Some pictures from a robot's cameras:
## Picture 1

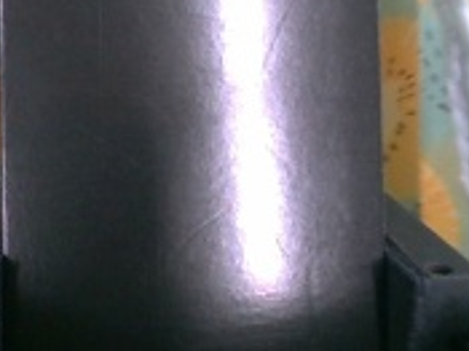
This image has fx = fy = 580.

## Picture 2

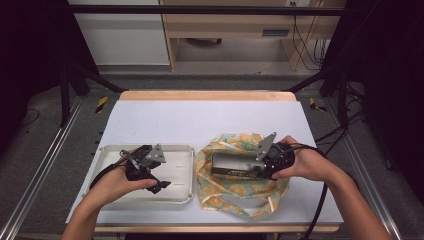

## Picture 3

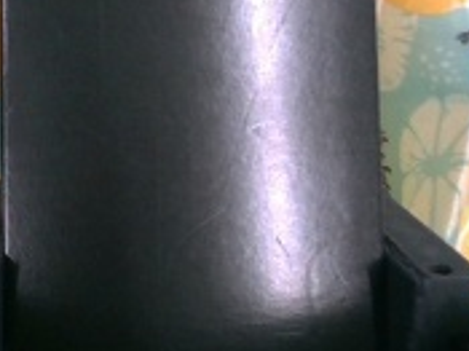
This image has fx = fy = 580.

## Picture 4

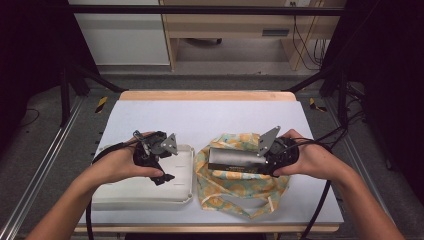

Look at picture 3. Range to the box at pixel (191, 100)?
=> The box at pixel (191, 100) sits about 3.2 in away.
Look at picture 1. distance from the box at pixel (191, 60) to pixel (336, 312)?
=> ~1.6 in
